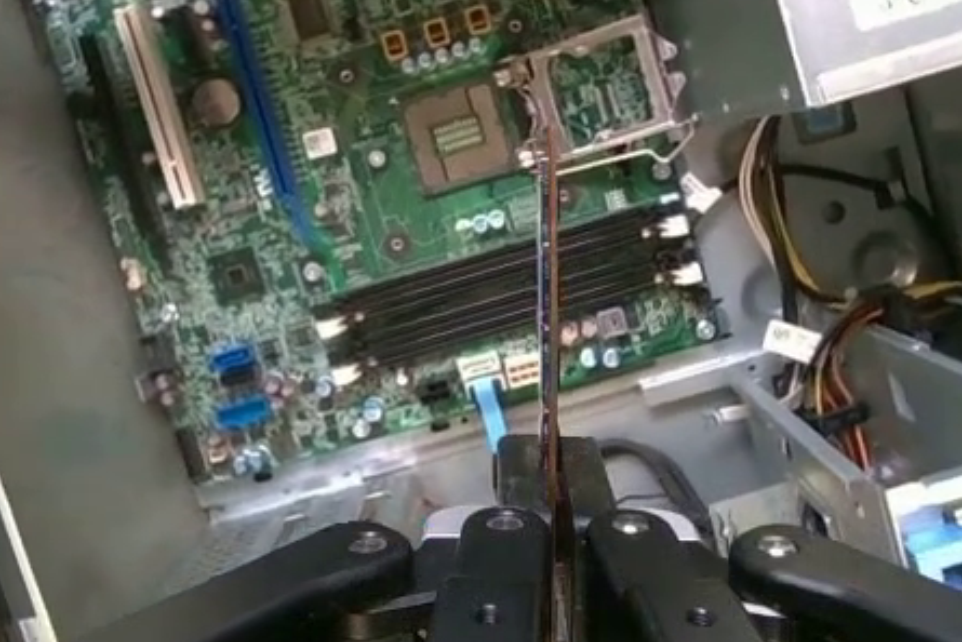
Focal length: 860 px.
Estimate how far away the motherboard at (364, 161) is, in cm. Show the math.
Physical size ≈ 24.9 cm
Edges: (112, 233), (680, 73)
Size in pixels = sqrt((680 - 112)^2 + (233 - 73)^2) = 590 px
Distance from the camera = focal length * physical size / size in pixels = 860 * 24.9 / 590 = 36.3 cm
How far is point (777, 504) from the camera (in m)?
0.336
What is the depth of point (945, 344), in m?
0.291
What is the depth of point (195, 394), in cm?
37.6
